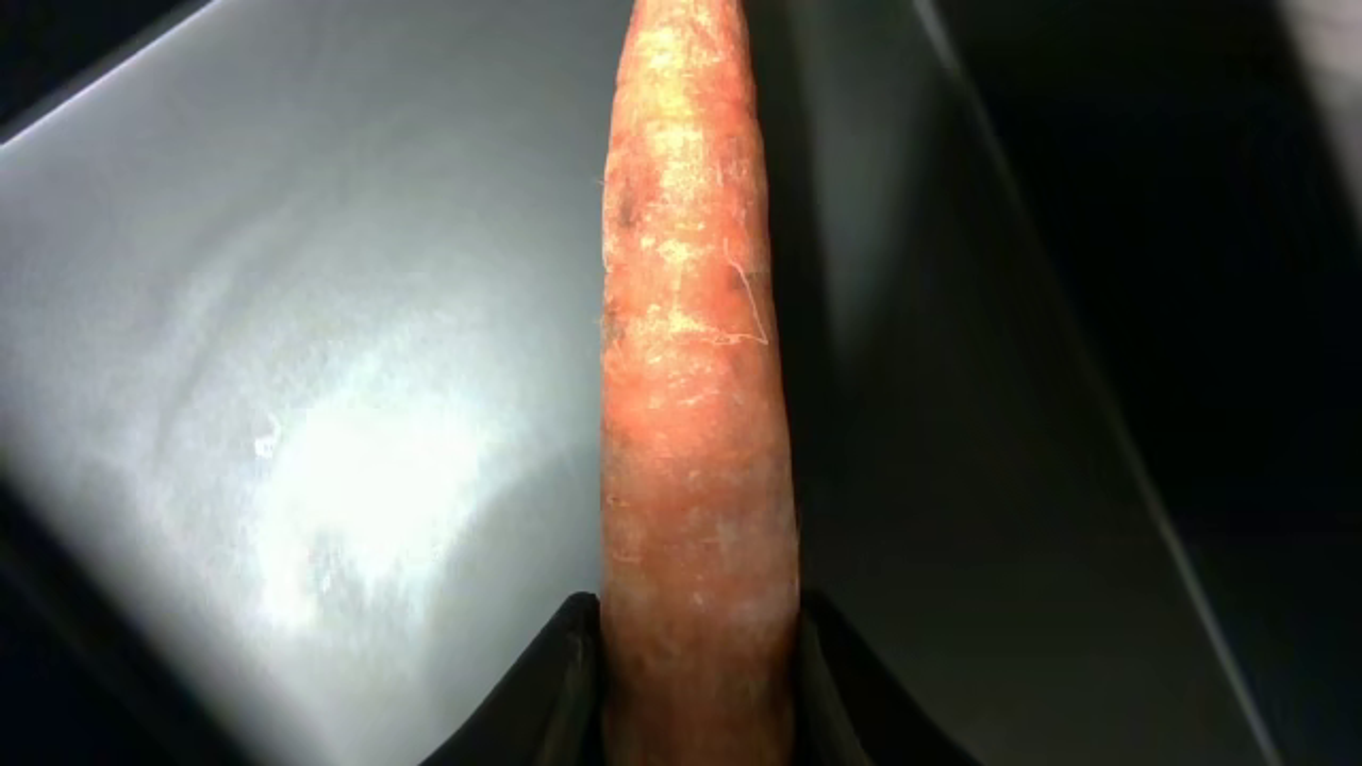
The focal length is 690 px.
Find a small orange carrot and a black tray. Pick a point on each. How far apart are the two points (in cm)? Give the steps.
Small orange carrot: pixel (699, 362), depth ≈ 7.9 cm
Black tray: pixel (320, 428), depth ≈ 10.9 cm
Offset in the image plane ≈ 6.0 cm
Depth offset = 10.9 − 7.9 = 3.0 cm
Total distance = √(offset in the image plane² + depth offset²) = √(6.0² + 3.0²) = 6.7 cm
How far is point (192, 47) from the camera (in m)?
0.097
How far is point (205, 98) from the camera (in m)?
0.098
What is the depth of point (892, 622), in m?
0.118
